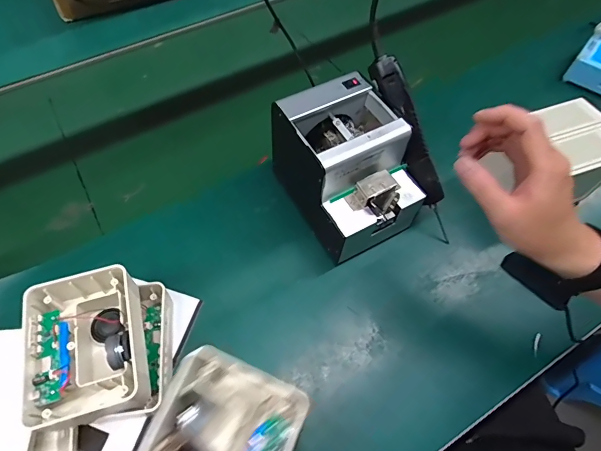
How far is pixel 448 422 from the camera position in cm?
44.4

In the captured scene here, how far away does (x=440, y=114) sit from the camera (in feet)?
3.677

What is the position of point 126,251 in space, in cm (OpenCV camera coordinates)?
(-25.1, 3.7, 54.5)

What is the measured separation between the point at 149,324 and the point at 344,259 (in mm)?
259

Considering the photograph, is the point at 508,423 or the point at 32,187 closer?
the point at 508,423

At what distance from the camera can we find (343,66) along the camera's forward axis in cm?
74.8

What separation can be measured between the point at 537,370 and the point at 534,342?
32mm

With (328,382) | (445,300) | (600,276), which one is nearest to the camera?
(600,276)

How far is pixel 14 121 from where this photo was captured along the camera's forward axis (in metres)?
0.681

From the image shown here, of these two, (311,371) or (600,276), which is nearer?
(600,276)

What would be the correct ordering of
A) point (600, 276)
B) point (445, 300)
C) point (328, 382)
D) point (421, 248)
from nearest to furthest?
point (600, 276)
point (328, 382)
point (445, 300)
point (421, 248)

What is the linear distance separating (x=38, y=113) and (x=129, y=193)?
289mm

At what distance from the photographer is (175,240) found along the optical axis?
553mm

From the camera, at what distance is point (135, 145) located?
64.3cm

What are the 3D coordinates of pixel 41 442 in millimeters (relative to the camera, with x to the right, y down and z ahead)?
(-270, 226, 390)

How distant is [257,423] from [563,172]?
321mm

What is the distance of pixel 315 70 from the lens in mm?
757

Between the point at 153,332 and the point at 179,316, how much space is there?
4.5 centimetres

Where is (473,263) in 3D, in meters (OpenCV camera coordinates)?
(0.230, 0.051, 0.528)

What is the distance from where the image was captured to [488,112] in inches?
13.33

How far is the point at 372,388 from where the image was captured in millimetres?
456

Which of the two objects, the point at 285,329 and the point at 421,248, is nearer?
the point at 285,329

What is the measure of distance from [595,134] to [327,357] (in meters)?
0.439
